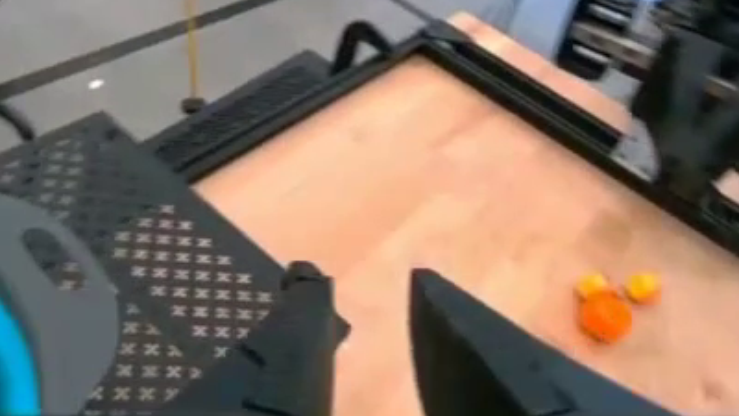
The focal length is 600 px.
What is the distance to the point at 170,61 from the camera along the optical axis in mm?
2027

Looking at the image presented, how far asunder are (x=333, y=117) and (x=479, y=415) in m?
0.613

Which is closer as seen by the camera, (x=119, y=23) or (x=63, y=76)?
(x=63, y=76)

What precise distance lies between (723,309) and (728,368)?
77 millimetres

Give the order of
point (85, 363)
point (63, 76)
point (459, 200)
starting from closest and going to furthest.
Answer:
point (85, 363) < point (459, 200) < point (63, 76)

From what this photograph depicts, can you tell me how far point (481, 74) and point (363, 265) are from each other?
0.382m

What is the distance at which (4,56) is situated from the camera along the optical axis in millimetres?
1801

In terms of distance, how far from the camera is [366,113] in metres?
0.695

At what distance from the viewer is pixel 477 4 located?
3065 millimetres

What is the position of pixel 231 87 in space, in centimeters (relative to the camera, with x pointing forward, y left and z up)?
(204.0, 48.3, 42.0)

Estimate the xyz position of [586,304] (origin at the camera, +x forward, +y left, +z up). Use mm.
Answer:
(575, -198, -88)

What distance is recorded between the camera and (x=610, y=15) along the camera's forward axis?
36.9cm

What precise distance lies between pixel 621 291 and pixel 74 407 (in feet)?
1.832

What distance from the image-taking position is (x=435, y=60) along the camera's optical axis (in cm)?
81.7

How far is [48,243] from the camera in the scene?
21.2cm

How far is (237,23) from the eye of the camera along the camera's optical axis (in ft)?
7.621

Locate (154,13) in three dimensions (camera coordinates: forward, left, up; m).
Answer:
(2.205, 0.830, 0.748)

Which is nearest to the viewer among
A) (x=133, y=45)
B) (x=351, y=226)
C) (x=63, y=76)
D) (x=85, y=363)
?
(x=85, y=363)

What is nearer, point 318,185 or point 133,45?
point 318,185

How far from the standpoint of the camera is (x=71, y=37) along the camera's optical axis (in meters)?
1.955

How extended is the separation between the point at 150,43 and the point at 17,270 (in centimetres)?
207.8

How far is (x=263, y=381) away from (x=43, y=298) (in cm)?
16.5

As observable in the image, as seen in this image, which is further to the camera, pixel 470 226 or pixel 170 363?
pixel 470 226
